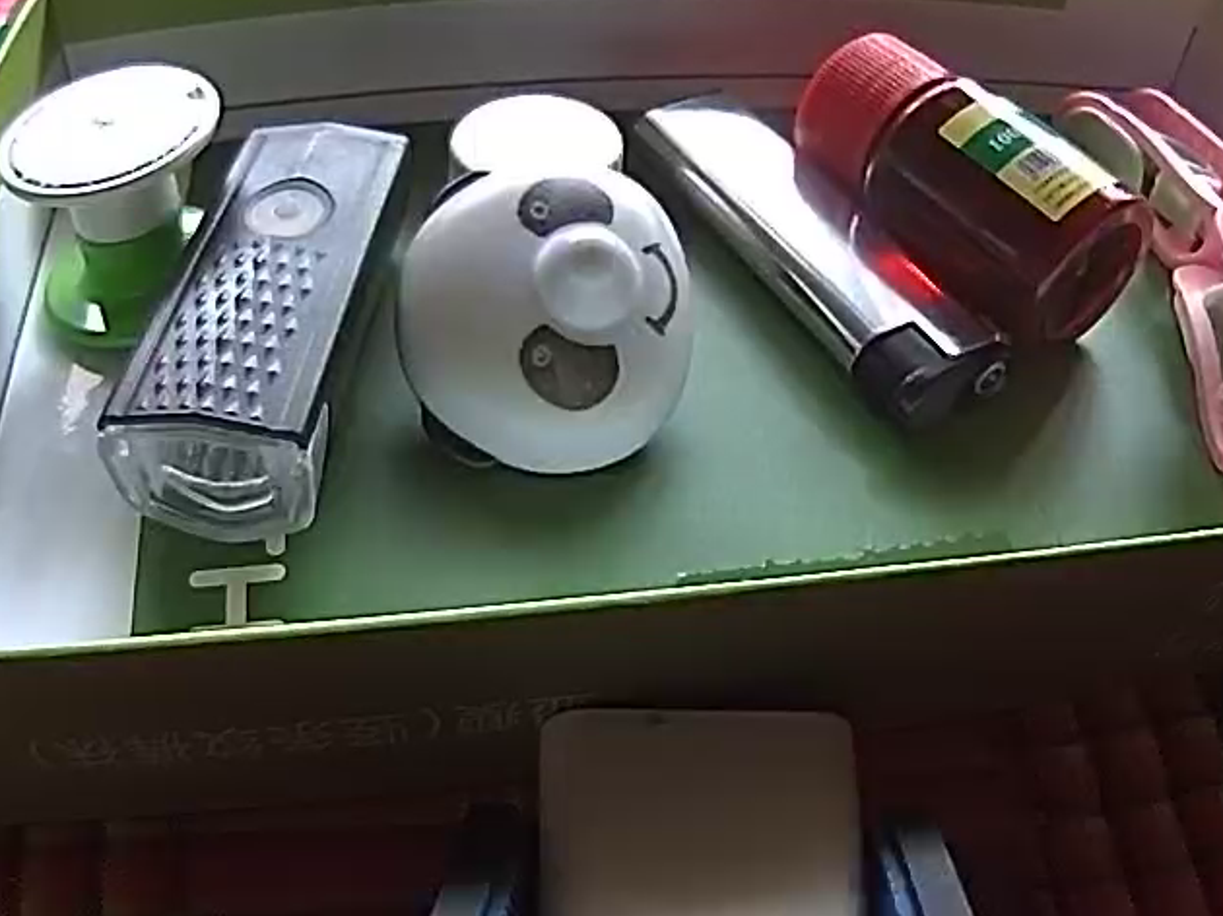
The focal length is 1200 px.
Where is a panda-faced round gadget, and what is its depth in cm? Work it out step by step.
Position in the image: (542, 321)
Endpoints: (395, 288), (686, 288)
Size in the image = 686 − 395 = 291 px
Actual size ≈ 3.9 cm
Depth = focal length × actual size ÷ size in the image = 1200 × 3.9 ÷ 291 = 16.1 cm
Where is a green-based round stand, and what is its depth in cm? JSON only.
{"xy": [105, 175], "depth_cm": 14.4}
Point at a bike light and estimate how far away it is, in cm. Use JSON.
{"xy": [257, 330], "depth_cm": 14.0}
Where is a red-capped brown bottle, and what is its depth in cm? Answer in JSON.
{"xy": [985, 185], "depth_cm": 17.1}
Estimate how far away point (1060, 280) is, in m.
0.17
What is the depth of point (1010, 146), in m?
0.17
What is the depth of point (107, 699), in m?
0.10
